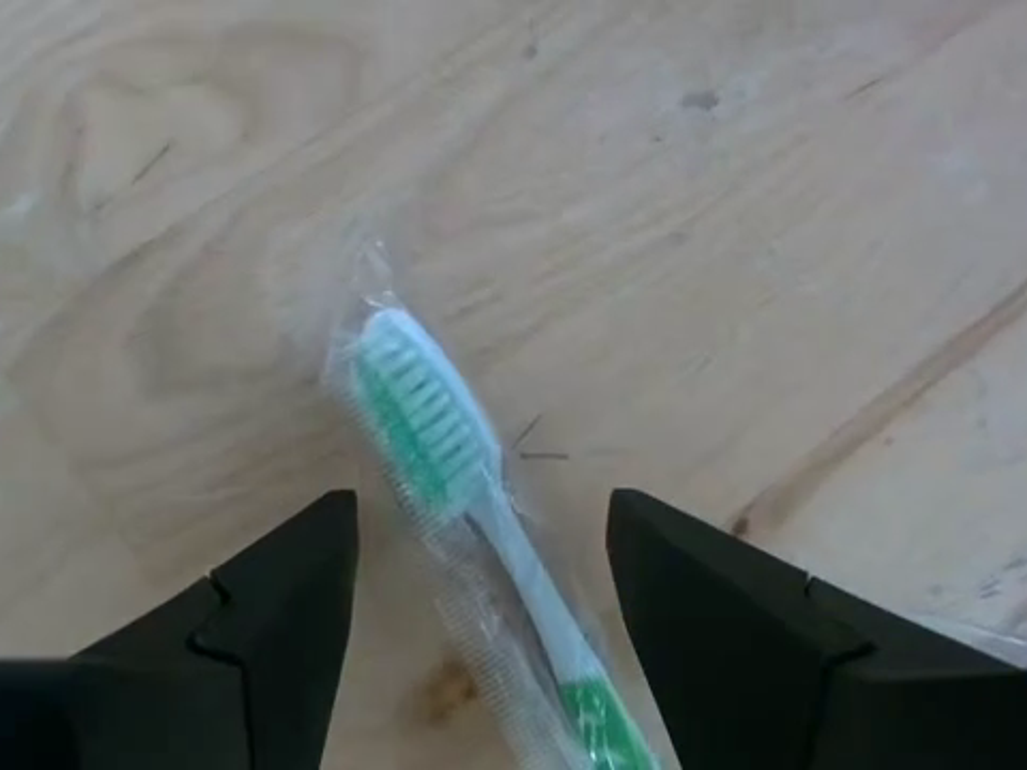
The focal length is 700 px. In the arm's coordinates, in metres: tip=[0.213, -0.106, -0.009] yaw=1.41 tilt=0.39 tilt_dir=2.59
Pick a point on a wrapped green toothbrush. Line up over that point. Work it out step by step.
Wrapped green toothbrush: pixel (463, 514)
Spot straight below the gripper: (475, 510)
Offset right in the image ≈ -0.002 m
Offset up in the image ≈ -0.001 m
Image right, in the arm's axes = (cos(yaw), sin(yaw)) = (cos(1.41), sin(1.41)) = (0.160, 0.987)
Image up, in the arm's axes = (-sin(yaw), cos(yaw)) = (-0.987, 0.160)
Move = offset right · image right + offset up · image up = -0.002 · (0.160, 0.987) + (-0.001) · (-0.987, 0.160) = (0.001, -0.002) m
Target = tip + move = (0.213, -0.106) + (0.001, -0.002) = (0.214, -0.108) m
Distance to move = √(0.001² + (-0.002)²) = 0.002 m
Already lined up (within 0.02 m)? 0.002 < 0.02, so yes
